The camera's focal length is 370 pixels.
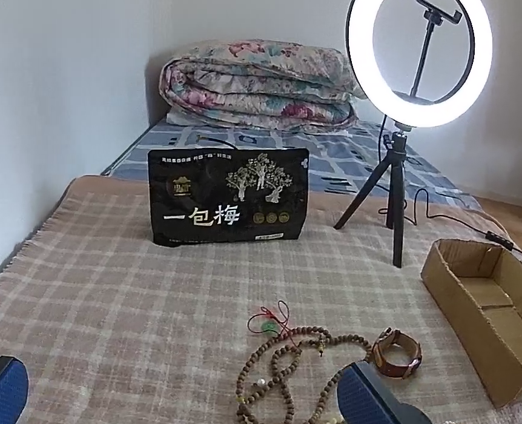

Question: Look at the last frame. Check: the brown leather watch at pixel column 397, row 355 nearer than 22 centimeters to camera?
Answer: No.

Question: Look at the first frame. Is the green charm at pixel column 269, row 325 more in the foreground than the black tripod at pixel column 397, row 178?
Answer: Yes.

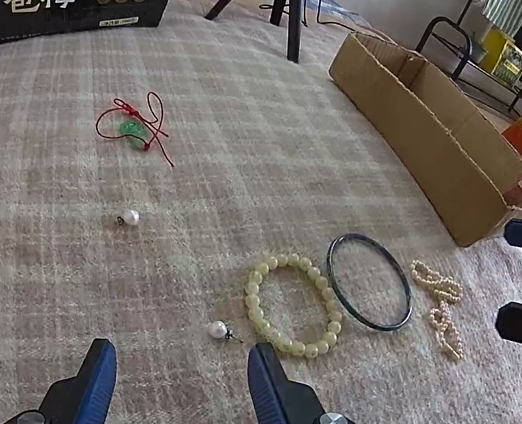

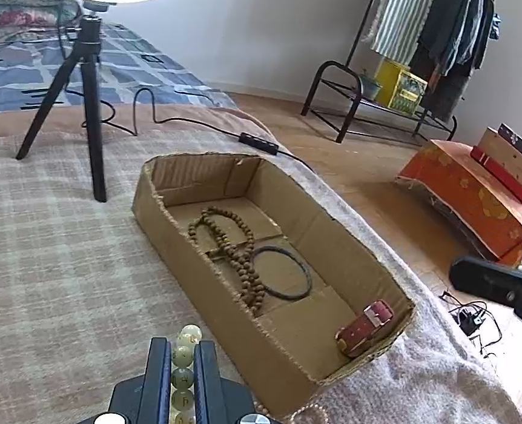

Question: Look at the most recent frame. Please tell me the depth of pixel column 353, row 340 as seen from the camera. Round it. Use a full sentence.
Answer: Relative to the camera, pixel column 353, row 340 sits at a depth of 29 centimeters.

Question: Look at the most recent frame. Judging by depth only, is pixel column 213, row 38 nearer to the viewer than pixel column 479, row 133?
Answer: Yes.

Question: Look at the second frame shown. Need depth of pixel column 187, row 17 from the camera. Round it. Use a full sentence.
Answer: The distance from the camera to pixel column 187, row 17 comes out to 43 centimeters.

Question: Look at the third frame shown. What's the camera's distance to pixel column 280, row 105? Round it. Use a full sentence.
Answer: The distance from the camera to pixel column 280, row 105 is 215 centimeters.

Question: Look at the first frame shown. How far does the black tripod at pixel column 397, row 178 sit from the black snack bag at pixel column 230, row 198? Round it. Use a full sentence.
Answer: The segment joining the black snack bag at pixel column 230, row 198 and the black tripod at pixel column 397, row 178 has a length of 26 centimeters.

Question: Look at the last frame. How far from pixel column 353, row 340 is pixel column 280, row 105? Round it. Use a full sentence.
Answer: A straight line from pixel column 280, row 105 to pixel column 353, row 340 would be 200 centimeters long.

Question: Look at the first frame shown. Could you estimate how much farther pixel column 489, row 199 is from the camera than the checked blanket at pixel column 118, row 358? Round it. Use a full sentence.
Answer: Compared with the checked blanket at pixel column 118, row 358, pixel column 489, row 199 is farther from the lens by 168 centimeters.

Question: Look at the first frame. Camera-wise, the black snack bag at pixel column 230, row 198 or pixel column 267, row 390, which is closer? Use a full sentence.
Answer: When the black snack bag at pixel column 230, row 198 and pixel column 267, row 390 are compared by distance to the camera, the closer is pixel column 267, row 390.

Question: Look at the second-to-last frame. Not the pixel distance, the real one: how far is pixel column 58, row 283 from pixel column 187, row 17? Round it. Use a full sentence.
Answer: Measured in 3D, the distance from pixel column 58, row 283 to pixel column 187, row 17 is 40 centimeters.

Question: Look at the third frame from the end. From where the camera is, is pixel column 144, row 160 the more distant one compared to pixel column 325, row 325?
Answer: Yes.

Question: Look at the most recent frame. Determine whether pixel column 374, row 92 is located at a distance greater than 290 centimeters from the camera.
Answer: No.

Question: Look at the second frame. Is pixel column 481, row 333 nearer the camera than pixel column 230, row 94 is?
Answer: Yes.

